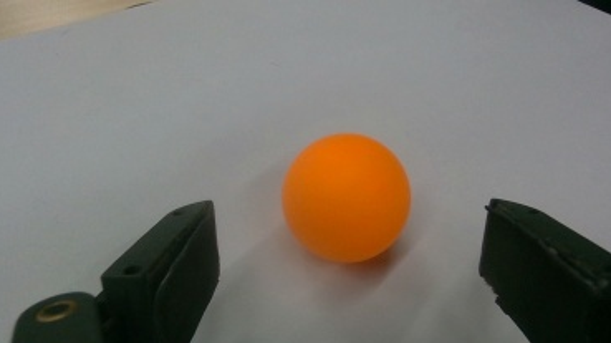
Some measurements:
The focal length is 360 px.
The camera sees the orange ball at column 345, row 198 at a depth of 97 mm.
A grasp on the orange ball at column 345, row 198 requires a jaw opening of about 37 mm.
